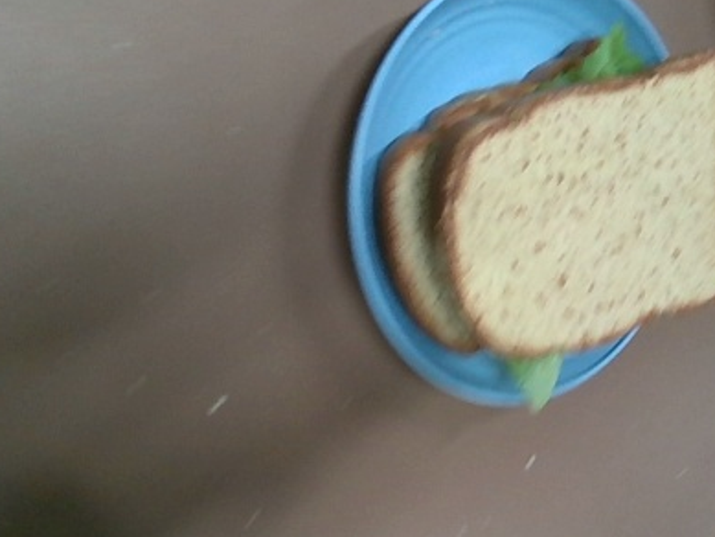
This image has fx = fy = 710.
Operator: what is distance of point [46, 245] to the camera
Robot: 26.5cm
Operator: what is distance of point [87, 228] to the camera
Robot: 26.9cm
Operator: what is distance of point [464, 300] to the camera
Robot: 28.8cm
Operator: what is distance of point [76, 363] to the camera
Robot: 27.3cm
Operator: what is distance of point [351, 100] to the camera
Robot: 30.8cm
